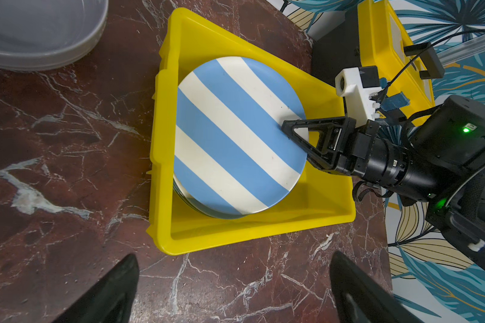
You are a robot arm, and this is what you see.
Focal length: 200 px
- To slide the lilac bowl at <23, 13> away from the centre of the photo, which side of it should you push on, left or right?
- Right.
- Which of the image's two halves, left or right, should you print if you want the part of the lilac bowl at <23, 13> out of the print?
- Right.
